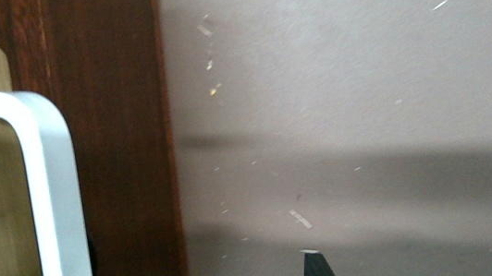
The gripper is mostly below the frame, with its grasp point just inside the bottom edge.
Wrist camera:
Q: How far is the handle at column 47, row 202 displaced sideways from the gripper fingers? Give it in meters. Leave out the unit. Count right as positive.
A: -0.043
